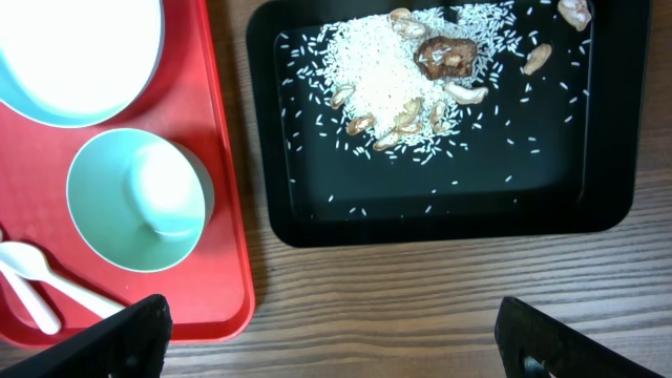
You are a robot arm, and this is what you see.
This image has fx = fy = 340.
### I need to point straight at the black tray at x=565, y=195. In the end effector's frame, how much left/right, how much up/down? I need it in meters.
0.192 meters right, 0.051 meters down

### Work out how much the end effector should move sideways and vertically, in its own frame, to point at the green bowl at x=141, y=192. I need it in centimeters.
18.2 centimeters left, 6.5 centimeters down

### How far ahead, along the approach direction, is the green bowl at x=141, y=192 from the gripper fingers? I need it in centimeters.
Approximately 21.5 centimeters

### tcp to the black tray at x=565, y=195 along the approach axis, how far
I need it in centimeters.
Approximately 18.3 centimeters

